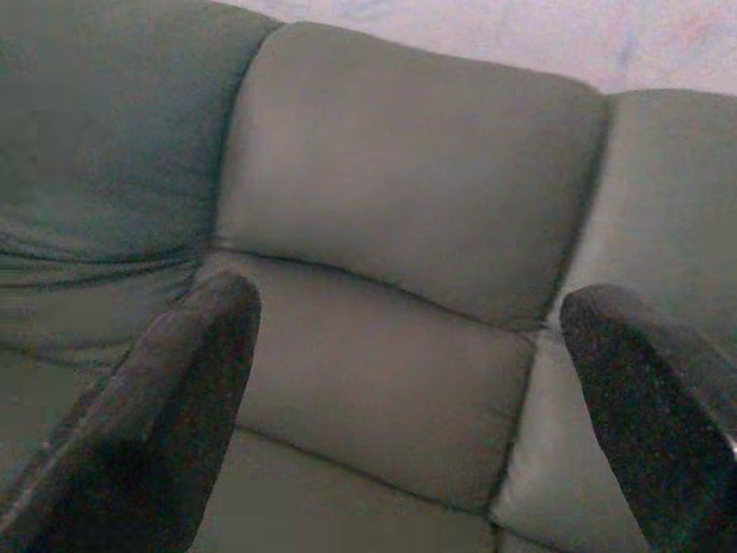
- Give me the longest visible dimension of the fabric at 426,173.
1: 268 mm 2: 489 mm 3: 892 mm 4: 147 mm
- 2
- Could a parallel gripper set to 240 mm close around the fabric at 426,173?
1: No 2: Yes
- 1
